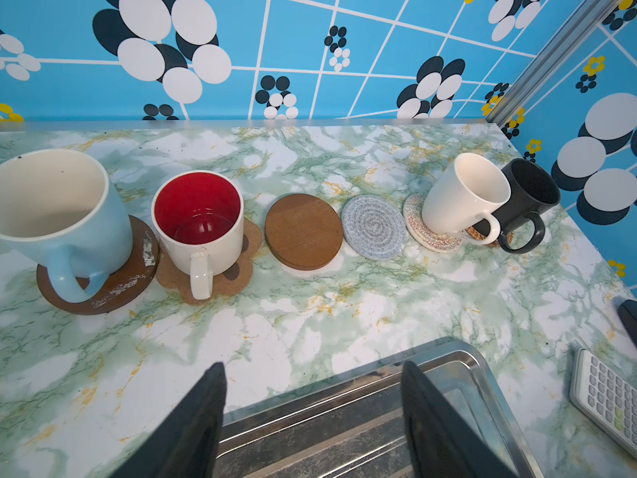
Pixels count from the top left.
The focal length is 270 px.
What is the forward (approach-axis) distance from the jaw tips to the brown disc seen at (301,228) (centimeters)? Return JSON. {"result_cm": 26.9}
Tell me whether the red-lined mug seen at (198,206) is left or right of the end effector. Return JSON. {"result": "left"}
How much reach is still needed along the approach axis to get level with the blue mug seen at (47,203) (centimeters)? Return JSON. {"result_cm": 16.7}
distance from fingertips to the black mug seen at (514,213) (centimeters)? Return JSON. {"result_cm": 43.2}
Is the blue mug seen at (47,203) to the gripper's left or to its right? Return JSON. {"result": "left"}
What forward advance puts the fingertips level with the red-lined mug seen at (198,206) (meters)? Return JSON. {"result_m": 0.236}
